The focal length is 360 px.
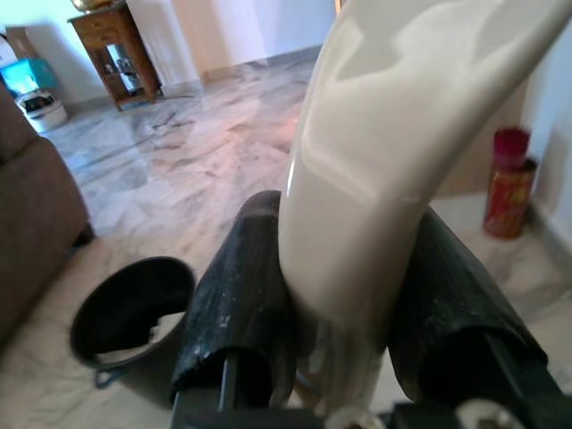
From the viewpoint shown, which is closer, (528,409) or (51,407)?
(528,409)

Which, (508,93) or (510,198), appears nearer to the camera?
(508,93)

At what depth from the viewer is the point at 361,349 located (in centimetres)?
6.4

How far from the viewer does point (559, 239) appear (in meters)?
0.88

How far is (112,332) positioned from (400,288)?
939mm

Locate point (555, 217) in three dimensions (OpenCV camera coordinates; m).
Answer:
(0.673, 0.016, 0.898)

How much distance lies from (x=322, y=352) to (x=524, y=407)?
0.134 feet

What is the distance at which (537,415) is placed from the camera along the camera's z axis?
0.227 ft

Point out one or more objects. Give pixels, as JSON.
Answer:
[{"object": "cream dustpan handle", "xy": [375, 189]}]

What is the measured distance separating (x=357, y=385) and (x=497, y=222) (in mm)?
1076

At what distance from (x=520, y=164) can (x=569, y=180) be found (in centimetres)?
10.4

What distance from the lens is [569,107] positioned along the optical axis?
80.7 cm

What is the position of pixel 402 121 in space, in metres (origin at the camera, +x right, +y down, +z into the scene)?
(0.020, -0.015, 0.061)

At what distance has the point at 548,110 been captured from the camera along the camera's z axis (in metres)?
0.88

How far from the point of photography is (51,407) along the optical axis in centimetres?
92.0

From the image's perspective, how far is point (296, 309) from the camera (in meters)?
0.06

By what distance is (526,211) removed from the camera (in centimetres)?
96.6
